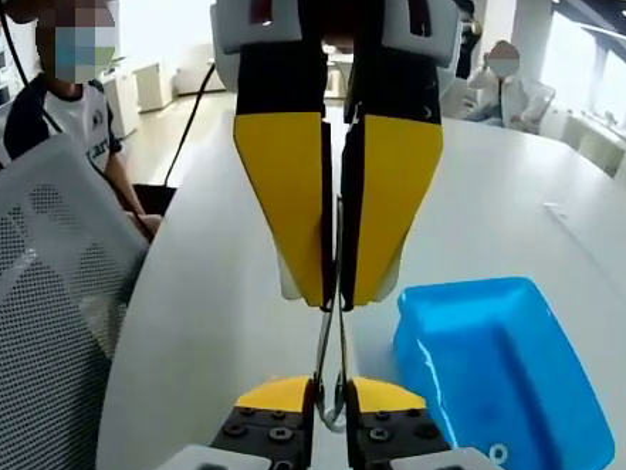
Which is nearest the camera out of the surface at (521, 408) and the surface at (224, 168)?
the surface at (521, 408)

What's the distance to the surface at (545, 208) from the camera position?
0.389 m

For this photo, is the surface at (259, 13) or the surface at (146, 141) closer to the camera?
the surface at (259, 13)

